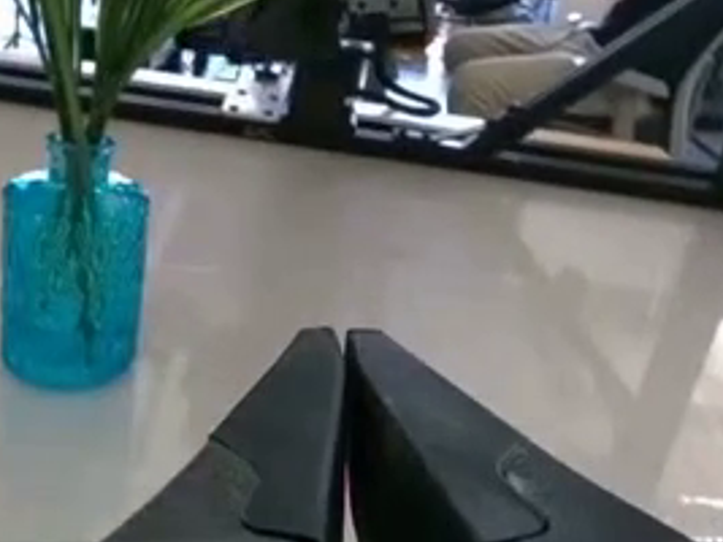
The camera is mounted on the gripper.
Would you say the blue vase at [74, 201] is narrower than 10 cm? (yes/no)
yes
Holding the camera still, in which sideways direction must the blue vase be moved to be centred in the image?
right
